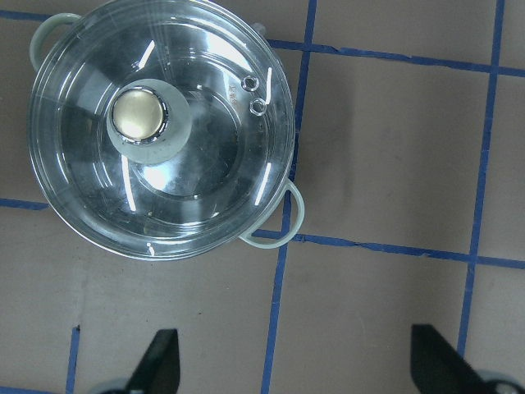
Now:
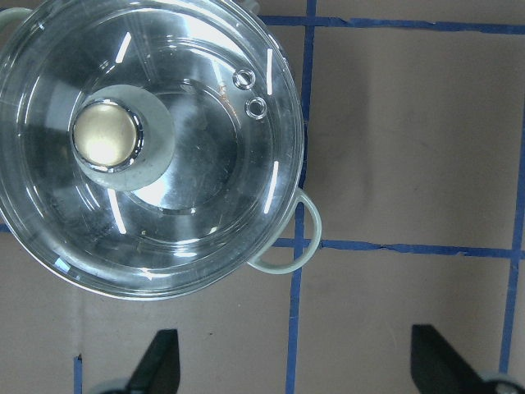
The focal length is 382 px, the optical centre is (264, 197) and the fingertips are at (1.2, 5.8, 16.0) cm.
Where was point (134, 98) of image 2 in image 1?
[163, 89]
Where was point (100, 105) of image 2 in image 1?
[137, 91]
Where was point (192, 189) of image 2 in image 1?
[196, 179]
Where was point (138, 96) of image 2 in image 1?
[165, 88]
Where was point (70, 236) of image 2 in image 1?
[90, 205]
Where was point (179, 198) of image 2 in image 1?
[184, 186]
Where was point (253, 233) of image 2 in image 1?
[247, 211]
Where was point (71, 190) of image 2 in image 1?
[91, 168]
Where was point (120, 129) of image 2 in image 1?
[151, 110]
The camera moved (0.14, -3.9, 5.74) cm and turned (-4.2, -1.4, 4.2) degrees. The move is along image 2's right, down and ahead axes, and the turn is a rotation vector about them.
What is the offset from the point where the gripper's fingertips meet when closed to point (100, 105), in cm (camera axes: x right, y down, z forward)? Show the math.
In image 1: (137, 91)
Lens distortion: small
Without the rotation = (137, 91) rotated by (4.2, 1.4, -4.2) degrees = (136, 71)
Shift in x = 136 - 100 = 36 px
Pixels from centre = 136 - 264 = -128 px
Depth = (focal length * move right - pixels from centre * move ahead) / shift = (382 * 0.14 - (-128) * 5.74) / 36 = (53.48 - (-734.72)) / 36 = 788.2 / 36 = 21.9 cm
Right of the camera = (x - centre x) * depth / focal length = (100 - 264) * 21.9 / 382 = -9.4 cm
Down from the camera = (y - centre y) * depth / focal length = (105 - 197) * 21.9 / 382 = -5.3 cm
Offset = (right, down, depth) - fingertips = (-9.4, -5.3, 21.9) - (1.2, 5.8, 16.0) = (-10.6, -11.1, 5.9) cm
Between the fingers? no
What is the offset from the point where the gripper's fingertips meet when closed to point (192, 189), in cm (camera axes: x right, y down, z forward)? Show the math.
In image 1: (196, 179)
Lens distortion: small
Without the rotation = (196, 179) rotated by (4.2, 1.4, -4.2) degrees = (203, 156)
Shift in y = 156 - 189 = -33 px
Pixels from centre = 156 - 197 = -41 px
Depth = (focal length * move down - pixels from centre * move ahead) / shift = (382 * (-3.9) - (-41) * 5.74) / (-33) = (-1489.8 - (-235.34)) / (-33) = -1254.46 / (-33) = 38.0 cm
Right of the camera = (x - centre x) * depth / focal length = (192 - 264) * 38.0 / 382 = -7.2 cm
Down from the camera = (y - centre y) * depth / focal length = (189 - 197) * 38.0 / 382 = -0.8 cm
Offset = (right, down, depth) - fingertips = (-7.2, -0.8, 38.0) - (1.2, 5.8, 16.0) = (-8.4, -6.6, 22.0) cm
Between the fingers? no
